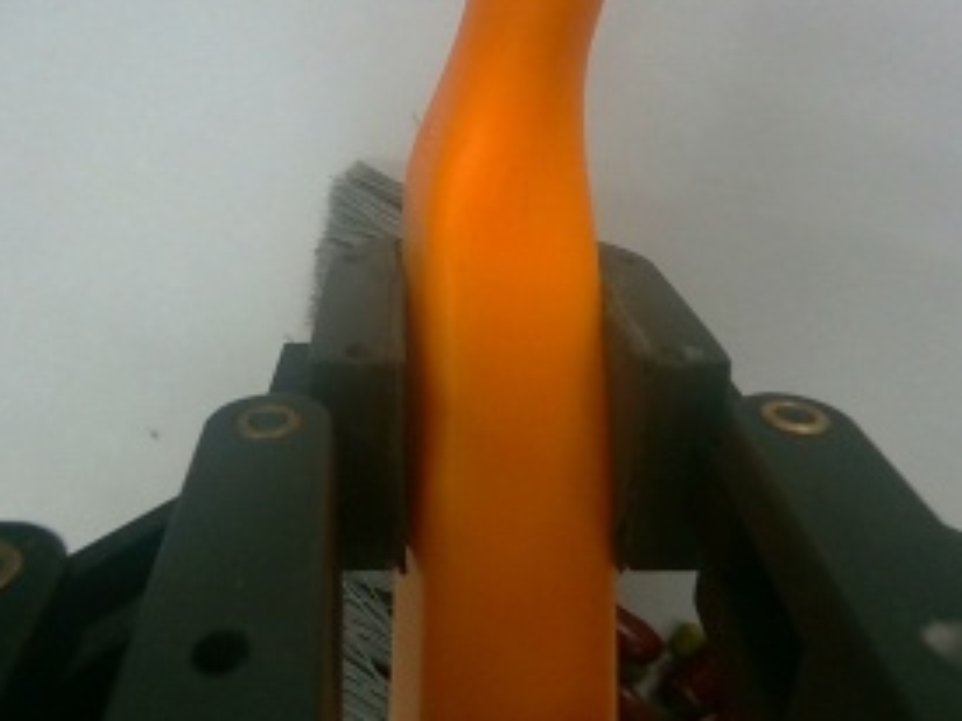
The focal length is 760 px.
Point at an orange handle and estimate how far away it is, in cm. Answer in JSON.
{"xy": [505, 610], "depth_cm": 7.7}
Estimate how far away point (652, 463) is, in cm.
7.7
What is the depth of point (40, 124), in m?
0.177
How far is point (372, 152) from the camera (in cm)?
15.2
